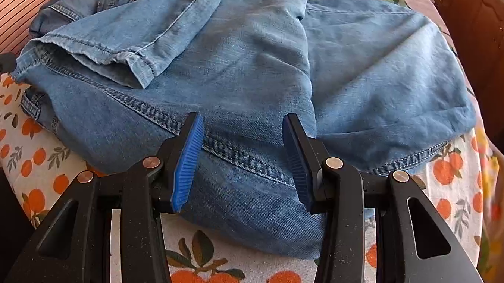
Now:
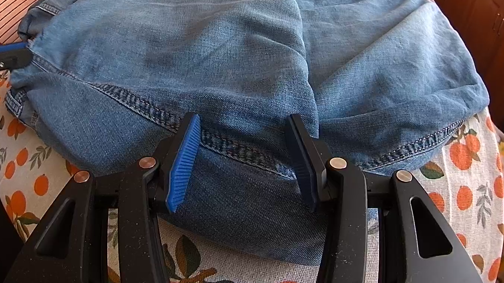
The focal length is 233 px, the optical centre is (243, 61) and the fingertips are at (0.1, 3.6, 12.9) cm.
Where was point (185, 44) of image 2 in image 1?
[201, 60]
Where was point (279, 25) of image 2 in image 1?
[287, 46]
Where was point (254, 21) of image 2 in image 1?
[265, 41]
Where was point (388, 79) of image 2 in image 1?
[382, 100]
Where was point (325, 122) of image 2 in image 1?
[324, 136]
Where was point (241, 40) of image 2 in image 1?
[251, 58]
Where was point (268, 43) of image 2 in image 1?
[276, 62]
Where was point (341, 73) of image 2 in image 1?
[341, 93]
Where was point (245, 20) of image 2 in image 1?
[256, 39]
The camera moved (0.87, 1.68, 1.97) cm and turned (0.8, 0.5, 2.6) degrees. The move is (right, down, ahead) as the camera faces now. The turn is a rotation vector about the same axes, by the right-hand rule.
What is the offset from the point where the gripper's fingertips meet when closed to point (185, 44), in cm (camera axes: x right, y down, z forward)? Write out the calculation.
Match in image 1: (201, 60)
Lens distortion: small
Without the rotation = (201, 60) rotated by (-0.8, -0.5, -2.6) degrees = (199, 65)
Shift in y = 65 - 44 = 21 px
Pixels from centre = 65 - 61 = 4 px
Depth = (focal length * move down - pixels from centre * move ahead) / shift = (233 * 1.68 - 4 * 1.97) / 21 = (391.44 - 7.88) / 21 = 383.56 / 21 = 18.3 cm
Right of the camera = (x - centre x) * depth / focal length = (185 - 243) * 18.3 / 233 = -4.6 cm
Down from the camera = (y - centre y) * depth / focal length = (44 - 61) * 18.3 / 233 = -1.3 cm
From the fingertips = (right, down, depth) - fingertips = (-4.6, -1.3, 18.3) - (0.1, 3.6, 12.9) = (-4.7, -4.9, 5.4) cm
Is that point where the fingertips would close? no
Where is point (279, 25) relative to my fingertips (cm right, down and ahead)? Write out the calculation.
Match in image 1: (287, 46)
Lens distortion: small
Without the rotation = (287, 46) rotated by (-0.8, -0.5, -2.6) degrees = (284, 47)
Shift in y = 47 - 25 = 22 px
Pixels from centre = 47 - 61 = -14 px
Depth = (focal length * move down - pixels from centre * move ahead) / shift = (233 * 1.68 - (-14) * 1.97) / 22 = (391.44 - (-27.58)) / 22 = 419.02 / 22 = 19.0 cm
Right of the camera = (x - centre x) * depth / focal length = (279 - 243) * 19.0 / 233 = 2.9 cm
Down from the camera = (y - centre y) * depth / focal length = (25 - 61) * 19.0 / 233 = -2.9 cm
From the fingertips = (right, down, depth) - fingertips = (2.9, -2.9, 19.0) - (0.1, 3.6, 12.9) = (2.8, -6.5, 6.1) cm
Is that point where the fingertips would close? no
